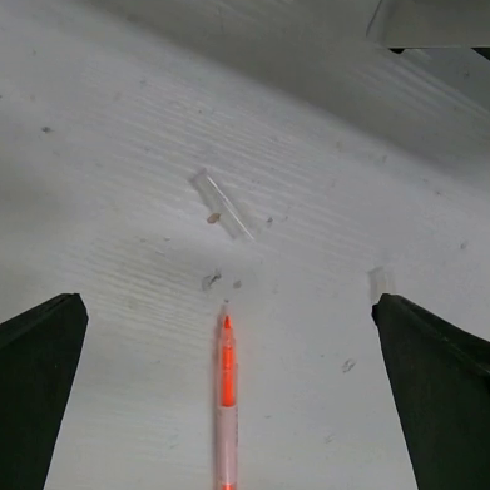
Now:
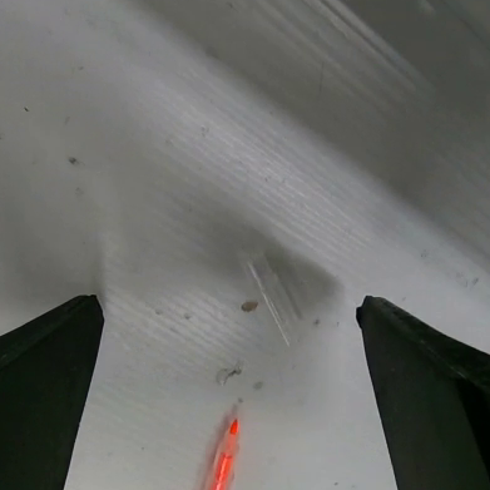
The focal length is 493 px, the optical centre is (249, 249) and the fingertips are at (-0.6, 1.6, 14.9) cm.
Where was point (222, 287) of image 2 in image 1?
[187, 208]
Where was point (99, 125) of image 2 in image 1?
[60, 96]
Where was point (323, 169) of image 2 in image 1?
[242, 94]
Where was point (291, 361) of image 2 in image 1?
[258, 258]
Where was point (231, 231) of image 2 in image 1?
[183, 159]
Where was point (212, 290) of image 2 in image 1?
[180, 212]
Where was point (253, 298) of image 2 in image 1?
[215, 211]
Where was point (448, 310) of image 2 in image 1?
[370, 187]
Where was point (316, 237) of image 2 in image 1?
[251, 149]
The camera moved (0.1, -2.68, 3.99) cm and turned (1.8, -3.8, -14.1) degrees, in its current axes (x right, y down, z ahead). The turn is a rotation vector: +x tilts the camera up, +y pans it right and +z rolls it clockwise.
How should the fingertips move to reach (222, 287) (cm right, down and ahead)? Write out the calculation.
Match in image 1: (187, 208)
Lens distortion: small
With the camera's turn undone = (187, 208) rotated by (-1.8, 3.8, 14.1) degrees = (230, 214)
Shift in y = 214 - 287 = -73 px
Pixels from centre = 214 - 249 = -35 px
Depth = (focal length × move down - pixels from centre × move ahead) / shift = (493 × (-2.68) - (-35) × 3.99) / (-73) = (-1321.24 - (-139.65)) / (-73) = -1181.59 / (-73) = 16.2 cm
Right of the camera = (x - centre x) × depth / focal length = (222 - 249) × 16.2 / 493 = -0.9 cm
Down from the camera = (y - centre y) × depth / focal length = (287 - 249) × 16.2 / 493 = 1.2 cm
Offset = (right, down, depth) - fingertips = (-0.9, 1.2, 16.2) - (-0.6, 1.6, 14.9) = (-0.3, -0.4, 1.3) cm
Between the fingers? maybe
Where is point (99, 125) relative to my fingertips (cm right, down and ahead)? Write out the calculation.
Match in image 1: (60, 96)
Lens distortion: small
With the camera's turn undone = (60, 96) rotated by (-1.8, 3.8, 14.1) degrees = (137, 79)
Shift in y = 79 - 125 = -46 px
Pixels from centre = 79 - 249 = -170 px
Depth = (focal length × move down - pixels from centre × move ahead) / shift = (493 × (-2.68) - (-170) × 3.99) / (-46) = (-1321.24 - (-678.3)) / (-46) = -642.94 / (-46) = 14.0 cm
Right of the camera = (x - centre x) × depth / focal length = (99 - 249) × 14.0 / 493 = -4.3 cm
Down from the camera = (y - centre y) × depth / focal length = (125 - 249) × 14.0 / 493 = -3.5 cm
Offset = (right, down, depth) - fingertips = (-4.3, -3.5, 14.0) - (-0.6, 1.6, 14.9) = (-3.7, -5.1, -0.9) cm
Between the fingers? no
